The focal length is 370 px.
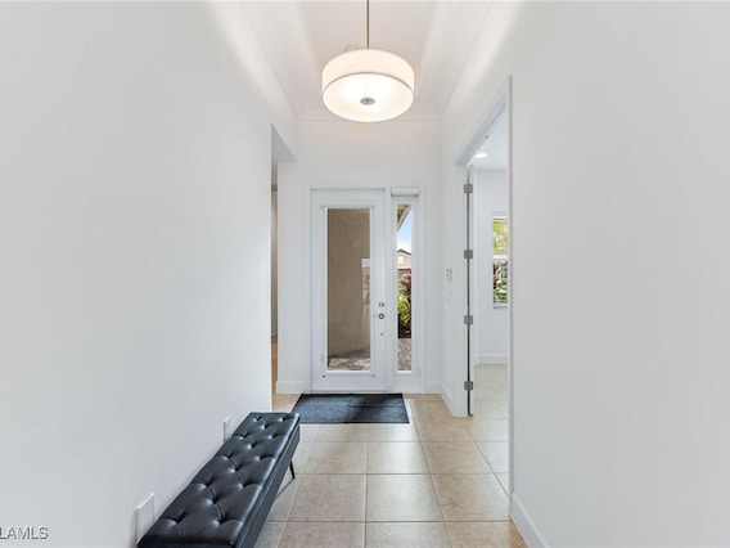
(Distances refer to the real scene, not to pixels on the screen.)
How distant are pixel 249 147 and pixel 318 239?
180 centimetres

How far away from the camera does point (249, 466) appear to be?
6.21ft

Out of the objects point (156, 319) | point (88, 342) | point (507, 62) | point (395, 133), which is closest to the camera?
point (88, 342)

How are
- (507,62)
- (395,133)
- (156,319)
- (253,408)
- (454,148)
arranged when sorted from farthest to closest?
1. (395,133)
2. (454,148)
3. (253,408)
4. (507,62)
5. (156,319)

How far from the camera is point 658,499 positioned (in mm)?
1056

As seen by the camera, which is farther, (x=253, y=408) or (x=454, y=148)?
(x=454, y=148)

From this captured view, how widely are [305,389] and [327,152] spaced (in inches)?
108

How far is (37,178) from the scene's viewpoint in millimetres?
1006

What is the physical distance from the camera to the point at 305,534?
6.64 feet

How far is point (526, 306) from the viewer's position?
195 cm

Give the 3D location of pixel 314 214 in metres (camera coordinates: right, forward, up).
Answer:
(-0.59, 4.36, 0.70)

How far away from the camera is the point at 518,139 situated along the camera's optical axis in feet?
6.79

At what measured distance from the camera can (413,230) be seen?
4.38 m

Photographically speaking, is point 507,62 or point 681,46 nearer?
point 681,46

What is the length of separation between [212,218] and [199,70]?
739mm

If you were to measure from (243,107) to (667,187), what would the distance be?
242 cm

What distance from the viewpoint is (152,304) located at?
1.49 meters

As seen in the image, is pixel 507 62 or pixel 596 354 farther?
pixel 507 62

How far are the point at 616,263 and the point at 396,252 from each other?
315 centimetres

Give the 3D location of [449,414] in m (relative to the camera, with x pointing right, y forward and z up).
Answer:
(0.84, 3.69, -1.39)

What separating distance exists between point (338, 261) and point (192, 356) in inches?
107

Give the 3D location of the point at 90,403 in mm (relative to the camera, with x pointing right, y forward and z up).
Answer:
(-850, 1174, -400)

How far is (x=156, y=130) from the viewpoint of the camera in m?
1.51
